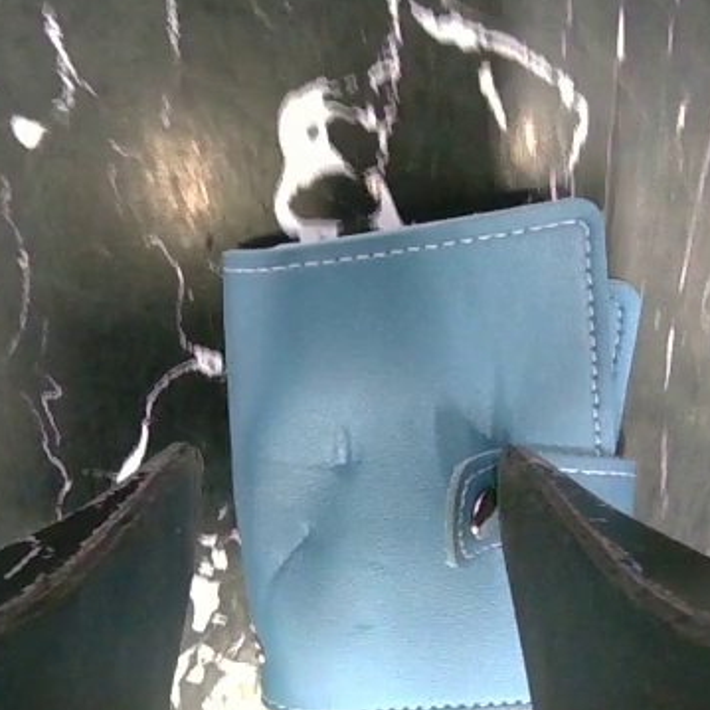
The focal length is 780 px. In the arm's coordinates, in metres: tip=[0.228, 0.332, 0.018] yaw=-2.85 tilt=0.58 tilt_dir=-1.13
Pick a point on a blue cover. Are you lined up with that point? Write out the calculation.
Blue cover: pixel (394, 356)
Where the gripper would land: (350, 471)
Gap right in the picture ≈ 0.008 m
Gap up in the picture ≈ 0.023 m
Picture right, in the arm's axes = (cos(yaw), sin(yaw)) = (cos(-2.85), sin(-2.85)) = (-0.958, -0.287)
Picture up, in the arm's axes = (-sin(yaw), cos(yaw)) = (0.287, -0.958)
Move = gap right × picture right + gap up × picture up = 0.008 × (-0.958, -0.287) + 0.023 × (0.287, -0.958) = (-0.001, -0.024) m
New position = tip + move = (0.228, 0.332) + (-0.001, -0.024) = (0.227, 0.308) m
Distance to move = √((-0.001)² + (-0.024)²) = 0.024 m
Lined up (within 0.02 m)? 0.024 ≥ 0.02, so no
